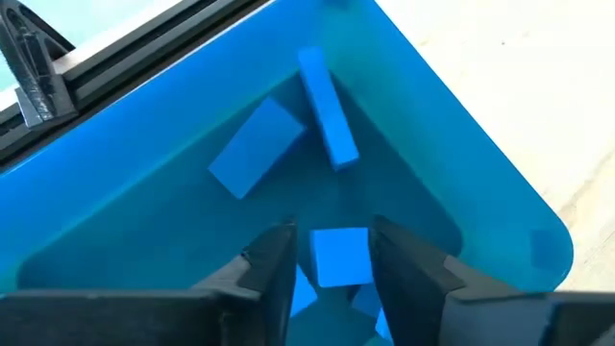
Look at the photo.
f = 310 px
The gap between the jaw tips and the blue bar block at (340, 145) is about 90 millimeters.
